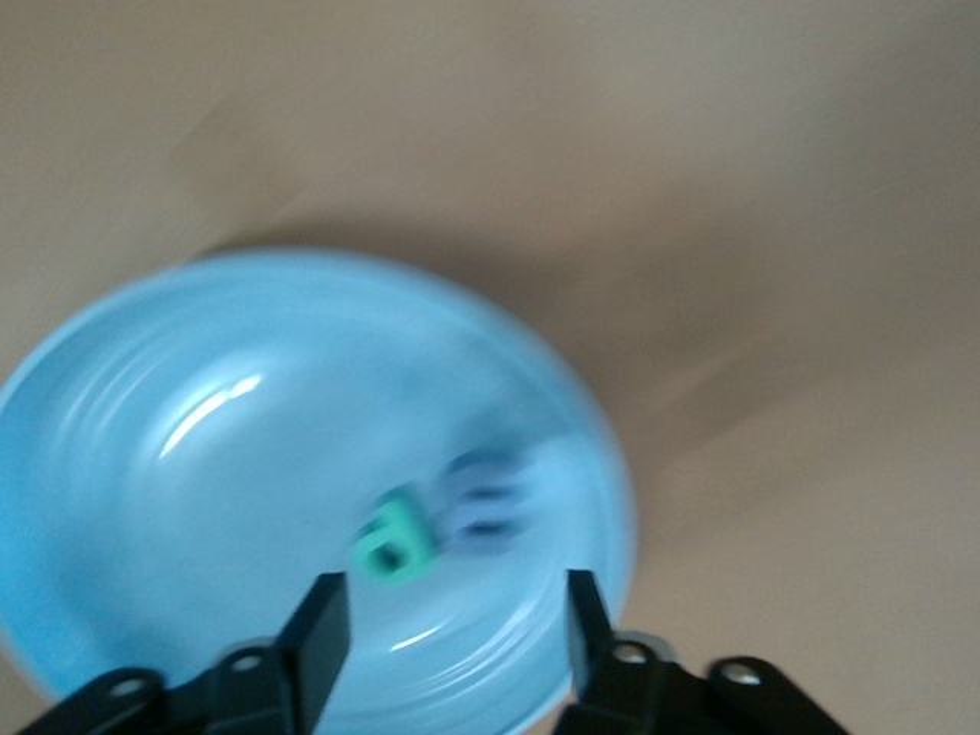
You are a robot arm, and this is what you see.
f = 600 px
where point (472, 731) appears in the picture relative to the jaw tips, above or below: below
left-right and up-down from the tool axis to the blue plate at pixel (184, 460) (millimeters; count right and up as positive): [-89, 32]
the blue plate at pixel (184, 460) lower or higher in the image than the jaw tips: higher
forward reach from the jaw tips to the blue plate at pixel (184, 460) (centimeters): 2.8
